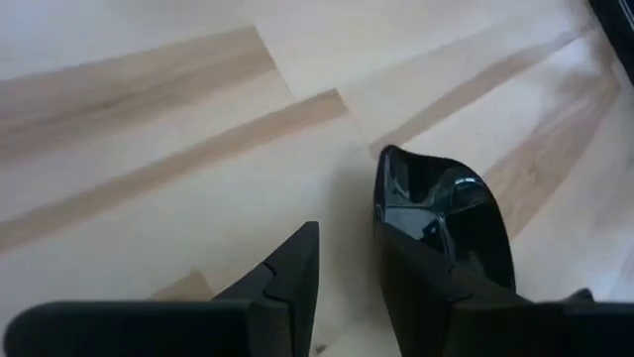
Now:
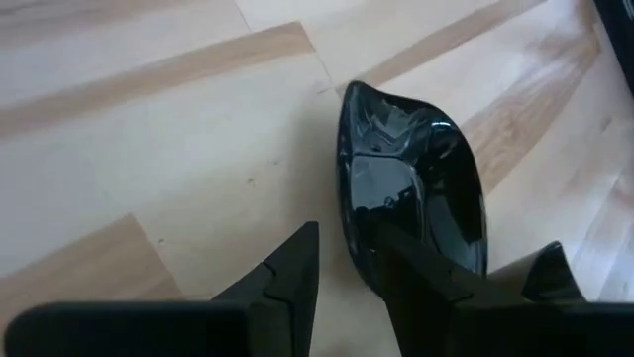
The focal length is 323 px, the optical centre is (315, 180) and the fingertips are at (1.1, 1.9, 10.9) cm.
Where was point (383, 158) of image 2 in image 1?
[414, 209]
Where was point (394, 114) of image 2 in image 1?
[423, 171]
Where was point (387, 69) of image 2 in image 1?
[414, 126]
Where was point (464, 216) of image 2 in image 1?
[490, 261]
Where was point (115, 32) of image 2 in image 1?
[186, 112]
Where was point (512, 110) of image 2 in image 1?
[534, 154]
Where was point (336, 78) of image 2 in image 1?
[369, 137]
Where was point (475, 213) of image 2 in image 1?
[503, 257]
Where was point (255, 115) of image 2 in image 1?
[299, 175]
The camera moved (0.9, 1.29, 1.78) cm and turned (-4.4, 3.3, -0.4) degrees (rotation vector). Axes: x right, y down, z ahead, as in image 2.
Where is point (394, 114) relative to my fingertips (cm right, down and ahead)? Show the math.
In image 1: (423, 171)
Lens distortion: small
With the camera's turn undone = (423, 171) rotated by (4.4, -3.3, 0.4) degrees = (403, 147)
Parallax in y = 147 - 114 = 33 px
Pixels from centre = 147 - 180 = -33 px
Depth = (focal length * move down - pixels from centre * move ahead) / parallax = (323 * 1.29 - (-33) * 1.78) / 33 = (416.67 - (-58.74)) / 33 = 475.41 / 33 = 14.4 cm
Right of the camera = (x - centre x) * depth / focal length = (394 - 315) * 14.4 / 323 = 3.5 cm
Down from the camera = (y - centre y) * depth / focal length = (114 - 180) * 14.4 / 323 = -2.9 cm
Offset = (right, down, depth) - fingertips = (3.5, -2.9, 14.4) - (1.1, 1.9, 10.9) = (2.4, -4.8, 3.5) cm
If I closed now, would that point be between the fingertips? no
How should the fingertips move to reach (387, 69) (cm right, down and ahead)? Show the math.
In image 1: (414, 126)
Lens distortion: small
With the camera's turn undone = (414, 126) rotated by (4.4, -3.3, 0.4) degrees = (396, 102)
Parallax in y = 102 - 69 = 33 px
Pixels from centre = 102 - 180 = -78 px
Depth = (focal length * move down - pixels from centre * move ahead) / parallax = (323 * 1.29 - (-78) * 1.78) / 33 = (416.67 - (-138.84)) / 33 = 555.51 / 33 = 16.8 cm
Right of the camera = (x - centre x) * depth / focal length = (387 - 315) * 16.8 / 323 = 3.7 cm
Down from the camera = (y - centre y) * depth / focal length = (69 - 180) * 16.8 / 323 = -5.8 cm
Offset = (right, down, depth) - fingertips = (3.7, -5.8, 16.8) - (1.1, 1.9, 10.9) = (2.6, -7.7, 5.9) cm
If I closed now, would that point be between the fingertips? no
